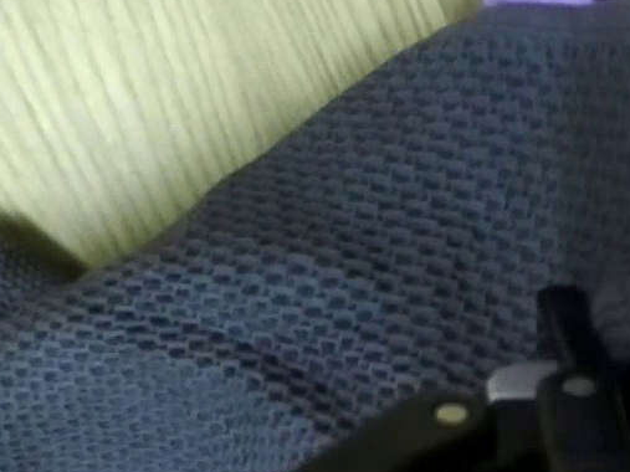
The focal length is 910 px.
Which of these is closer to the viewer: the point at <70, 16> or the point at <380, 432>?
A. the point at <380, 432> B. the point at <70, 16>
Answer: A.
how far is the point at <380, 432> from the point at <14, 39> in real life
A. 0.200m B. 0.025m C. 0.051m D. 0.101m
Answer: A.
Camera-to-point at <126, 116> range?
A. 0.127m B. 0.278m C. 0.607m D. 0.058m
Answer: B.
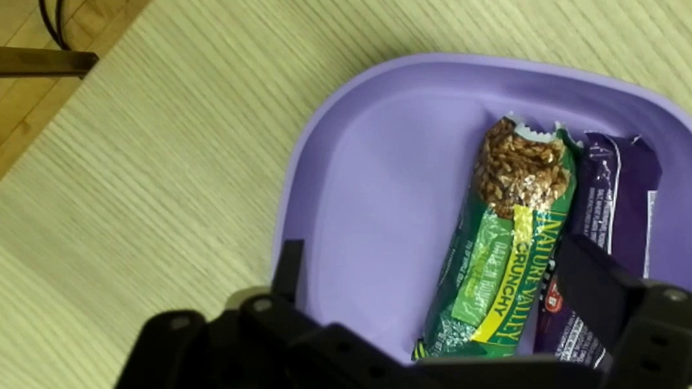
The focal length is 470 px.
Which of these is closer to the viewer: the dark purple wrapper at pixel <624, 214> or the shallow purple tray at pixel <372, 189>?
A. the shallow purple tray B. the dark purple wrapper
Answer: B.
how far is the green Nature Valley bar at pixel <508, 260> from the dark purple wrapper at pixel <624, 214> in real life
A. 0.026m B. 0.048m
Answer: B.
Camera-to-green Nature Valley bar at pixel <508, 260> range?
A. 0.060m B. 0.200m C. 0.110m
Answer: B.
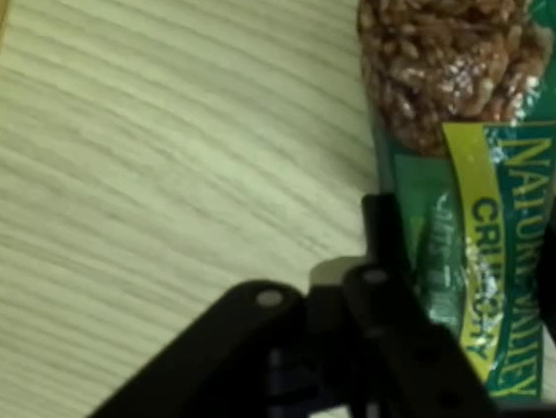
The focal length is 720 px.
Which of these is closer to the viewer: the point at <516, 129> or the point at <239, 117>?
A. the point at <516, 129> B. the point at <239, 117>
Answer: A.
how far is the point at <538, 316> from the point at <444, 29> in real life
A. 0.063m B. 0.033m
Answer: A.
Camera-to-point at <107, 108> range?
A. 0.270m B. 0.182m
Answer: B.
